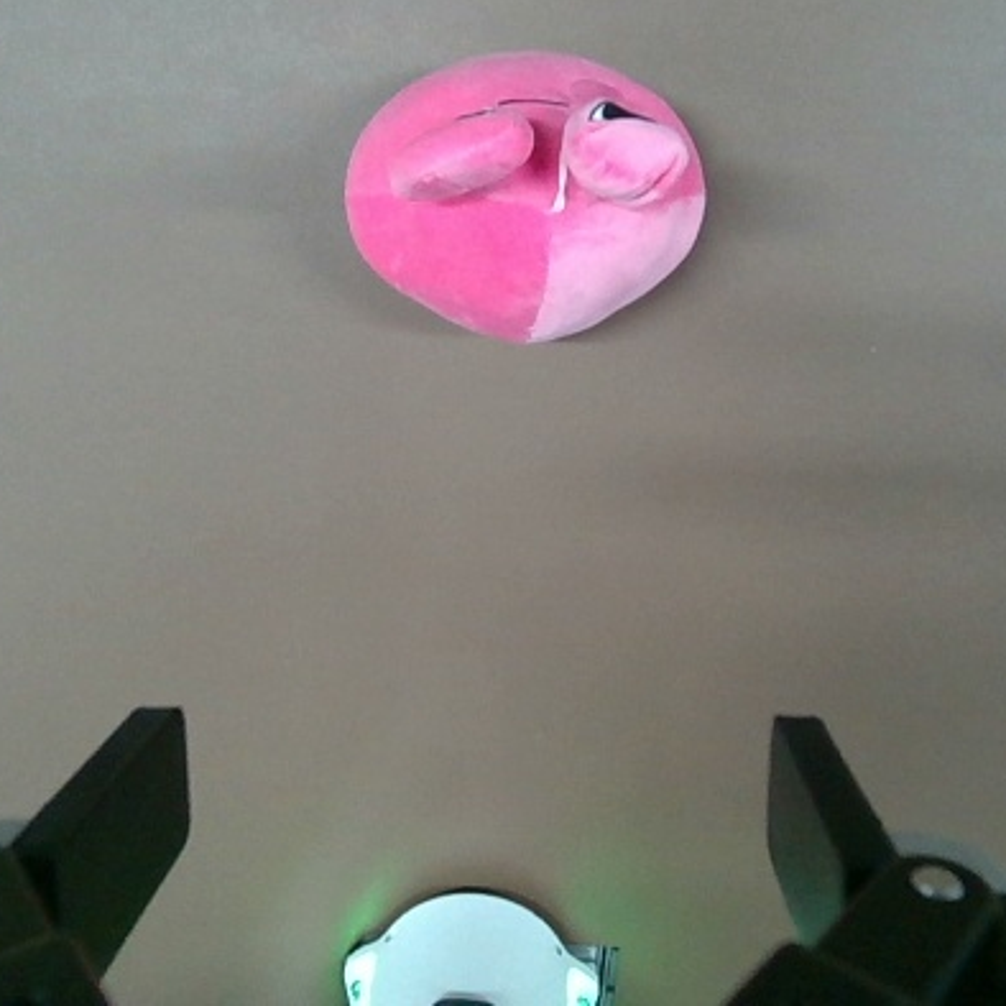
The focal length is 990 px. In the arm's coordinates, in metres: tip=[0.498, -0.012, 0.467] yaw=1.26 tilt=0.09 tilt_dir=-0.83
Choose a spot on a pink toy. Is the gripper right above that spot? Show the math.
Pink toy: at (524, 187)
Where the gripper would land: (556, 383)
Error right in the picture ≈ -0.008 m
Error up in the picture ≈ 0.112 m
Picture right, in the arm's axes = (cos(yaw), sin(yaw)) = (cos(1.26), sin(1.26)) = (0.306, 0.952)
Picture up, in the arm's axes = (-sin(yaw), cos(yaw)) = (-0.952, 0.306)
Move = error right × picture right + error up × picture up = -0.008 × (0.306, 0.952) + 0.112 × (-0.952, 0.306) = (-0.109, 0.027) m
Target = tip + move = (0.498, -0.012) + (-0.109, 0.027) = (0.389, 0.015) m
Length of the move = √((-0.109)² + 0.027²) = 0.112 m
Lined up (within 0.02 m)? 0.112 ≥ 0.02, so no
